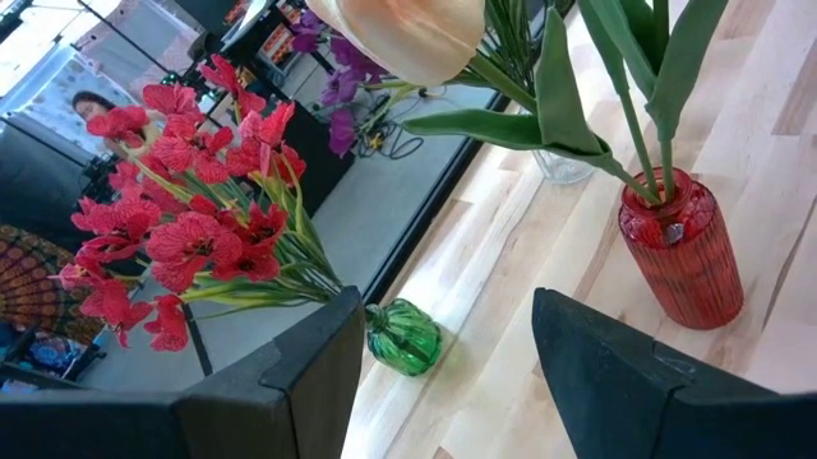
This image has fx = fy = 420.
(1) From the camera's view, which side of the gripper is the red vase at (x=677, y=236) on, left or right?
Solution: Right.
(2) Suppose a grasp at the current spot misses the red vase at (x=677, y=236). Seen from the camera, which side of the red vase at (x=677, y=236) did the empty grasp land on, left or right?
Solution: Left.
